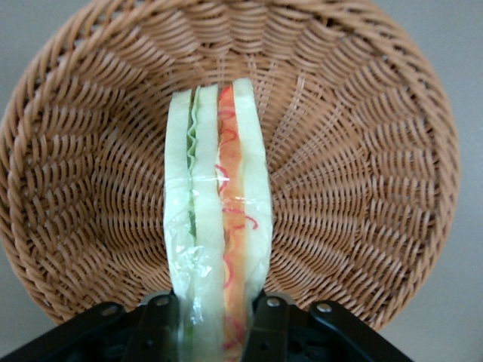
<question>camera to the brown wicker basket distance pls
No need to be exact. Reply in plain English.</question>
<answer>Maybe 22cm.</answer>
